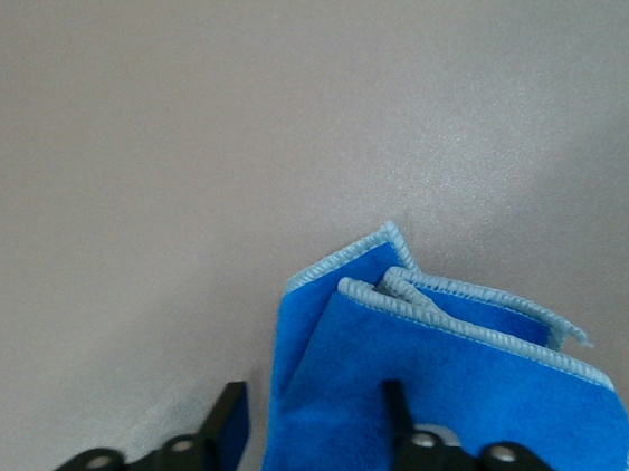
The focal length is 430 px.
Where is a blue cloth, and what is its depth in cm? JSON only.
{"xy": [480, 366], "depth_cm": 15.0}
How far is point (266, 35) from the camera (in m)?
0.187
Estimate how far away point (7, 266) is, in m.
0.192
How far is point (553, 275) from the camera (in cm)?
17.4
